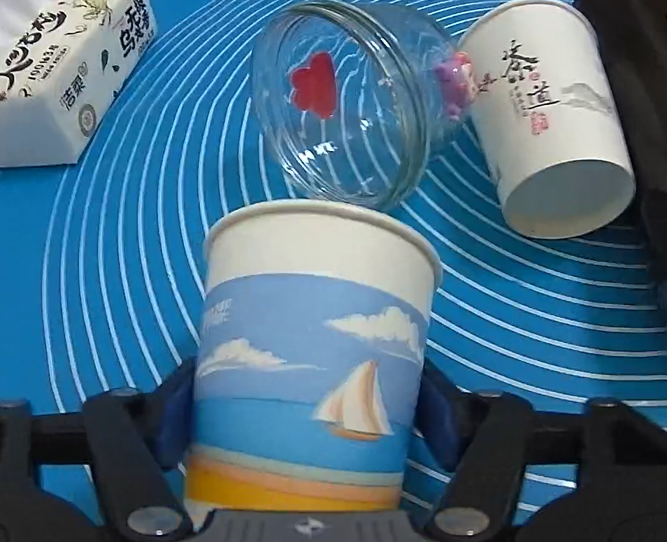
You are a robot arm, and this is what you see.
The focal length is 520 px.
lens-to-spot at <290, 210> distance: 11.7 centimetres
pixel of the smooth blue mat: <521, 348>
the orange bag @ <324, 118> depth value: No orange bag in view
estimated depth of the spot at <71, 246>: 21.4 centimetres
